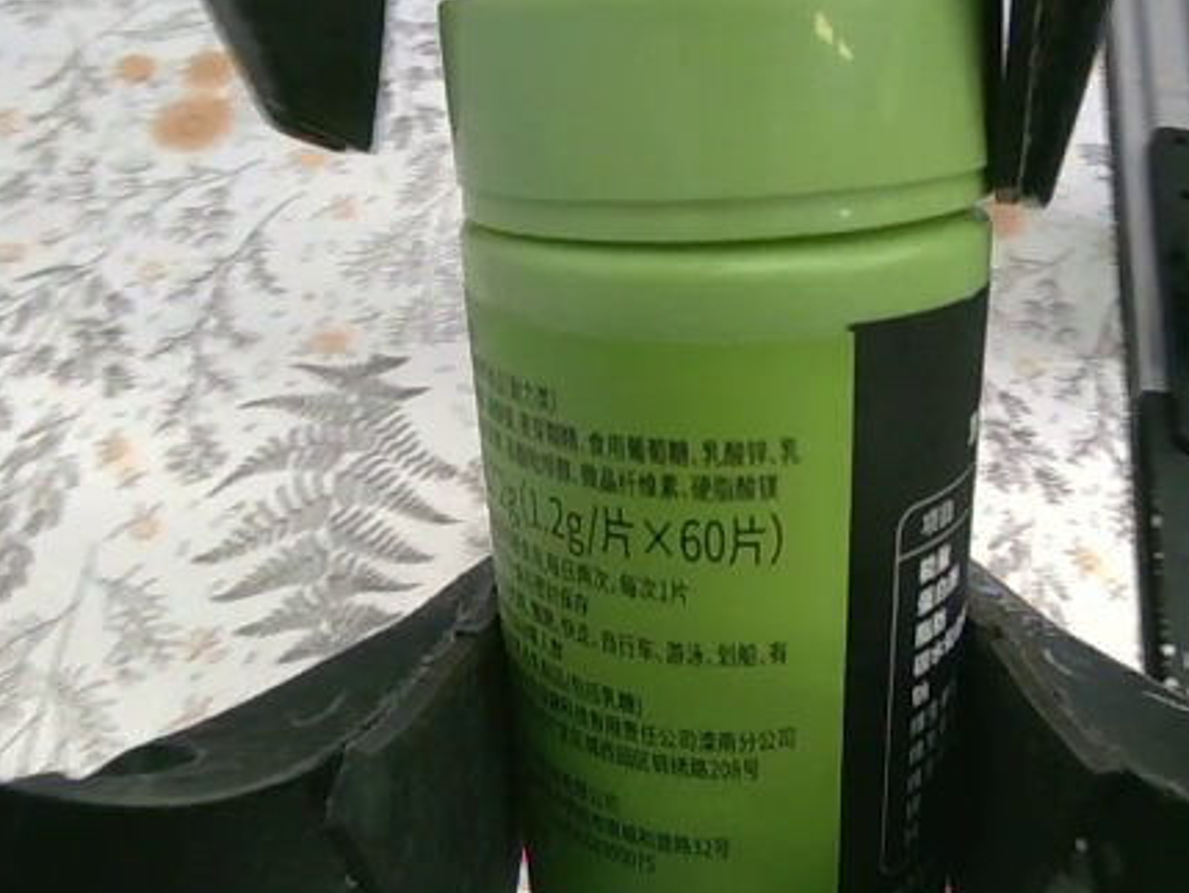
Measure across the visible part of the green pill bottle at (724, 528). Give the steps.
Actual size ~ 4.6 cm
Edges: (490, 528), (971, 528)
Size in pixels = 971 - 490 = 481 px
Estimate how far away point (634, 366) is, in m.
0.085
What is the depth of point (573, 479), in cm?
9.1
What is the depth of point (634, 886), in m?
0.104
